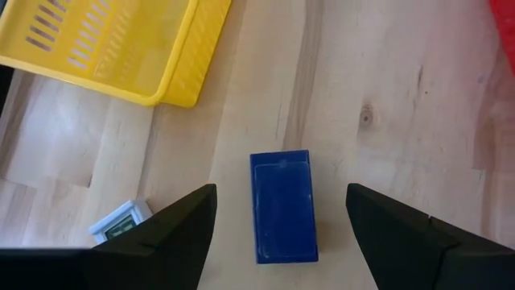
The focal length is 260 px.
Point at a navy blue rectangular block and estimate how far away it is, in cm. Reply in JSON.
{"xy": [285, 232], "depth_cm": 13.7}
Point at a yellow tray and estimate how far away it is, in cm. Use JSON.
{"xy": [125, 47], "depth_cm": 18.7}
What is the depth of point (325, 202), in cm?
15.3
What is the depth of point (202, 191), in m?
0.096
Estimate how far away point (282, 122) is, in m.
0.163
